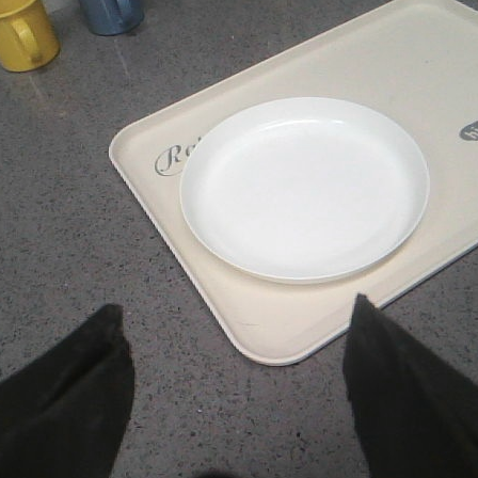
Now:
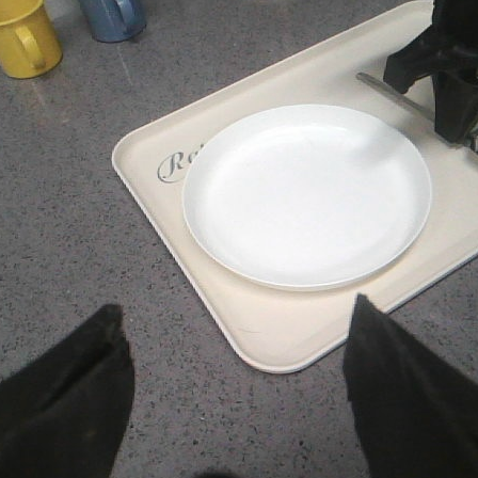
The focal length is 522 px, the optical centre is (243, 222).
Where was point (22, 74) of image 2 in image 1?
[19, 67]
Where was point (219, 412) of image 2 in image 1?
[216, 404]
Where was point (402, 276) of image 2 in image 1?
[400, 269]
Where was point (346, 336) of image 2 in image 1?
[343, 329]
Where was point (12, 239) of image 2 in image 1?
[9, 233]
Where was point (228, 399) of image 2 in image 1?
[226, 391]
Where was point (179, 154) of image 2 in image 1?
[177, 147]
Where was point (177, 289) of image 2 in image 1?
[175, 282]
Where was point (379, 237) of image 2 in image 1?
[376, 230]
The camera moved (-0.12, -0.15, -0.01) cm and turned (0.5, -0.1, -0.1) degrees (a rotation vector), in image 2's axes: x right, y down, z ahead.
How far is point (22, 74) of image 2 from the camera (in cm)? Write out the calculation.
Same point in image 1: (19, 67)
Lens distortion: small
Without the rotation = (19, 67) rotated by (-0.5, 0.1, 0.1) degrees = (21, 72)
Parallax in y = 72 - 74 = -2 px, too small to triangulate
Estimated depth: about 56.2 cm
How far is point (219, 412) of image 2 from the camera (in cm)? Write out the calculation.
Same point in image 1: (216, 404)
Lens distortion: small
Without the rotation = (216, 404) rotated by (-0.5, 0.1, 0.1) degrees = (217, 409)
Parallax in y = 409 - 412 = -3 px, too small to triangulate
Estimated depth: about 31.0 cm
